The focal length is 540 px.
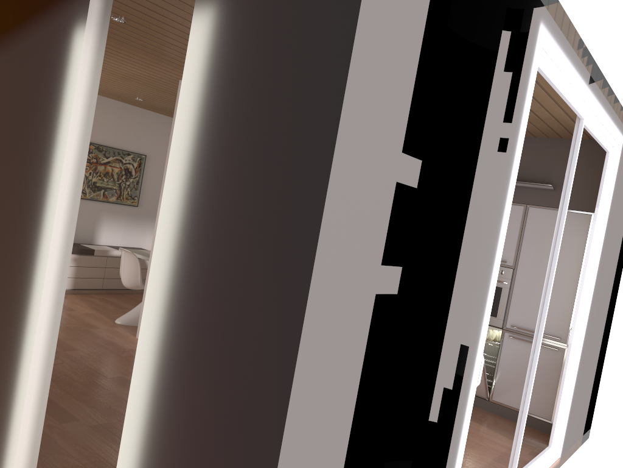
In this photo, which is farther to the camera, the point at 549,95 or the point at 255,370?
the point at 549,95

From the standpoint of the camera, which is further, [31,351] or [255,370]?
[31,351]

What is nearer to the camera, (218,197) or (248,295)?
(248,295)

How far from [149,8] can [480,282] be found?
2673 mm

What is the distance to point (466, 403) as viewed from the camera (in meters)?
2.50

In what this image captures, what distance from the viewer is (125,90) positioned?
676 cm

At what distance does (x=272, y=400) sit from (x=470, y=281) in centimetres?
116

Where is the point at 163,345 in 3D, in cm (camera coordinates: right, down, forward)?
(-49, 37, 179)

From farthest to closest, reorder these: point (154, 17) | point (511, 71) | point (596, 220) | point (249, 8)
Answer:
point (596, 220), point (154, 17), point (511, 71), point (249, 8)

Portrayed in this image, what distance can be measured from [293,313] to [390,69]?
0.75 m

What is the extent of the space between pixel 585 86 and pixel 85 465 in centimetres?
359

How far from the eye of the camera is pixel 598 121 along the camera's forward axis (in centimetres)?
365

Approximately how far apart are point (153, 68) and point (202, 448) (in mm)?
4387

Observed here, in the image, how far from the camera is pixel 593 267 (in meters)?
4.30

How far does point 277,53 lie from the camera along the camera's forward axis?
5.17 ft

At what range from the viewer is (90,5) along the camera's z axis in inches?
89.9

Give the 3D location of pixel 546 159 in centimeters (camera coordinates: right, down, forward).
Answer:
(223, -71, 513)

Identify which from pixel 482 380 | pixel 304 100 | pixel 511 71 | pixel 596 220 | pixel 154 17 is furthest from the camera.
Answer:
pixel 482 380

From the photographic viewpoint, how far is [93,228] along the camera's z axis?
779 cm

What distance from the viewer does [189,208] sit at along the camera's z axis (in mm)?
1764

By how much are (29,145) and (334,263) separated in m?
1.78

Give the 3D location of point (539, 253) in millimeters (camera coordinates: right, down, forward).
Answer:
(2154, 187, 5100)

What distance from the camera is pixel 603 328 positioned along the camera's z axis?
4.96 metres
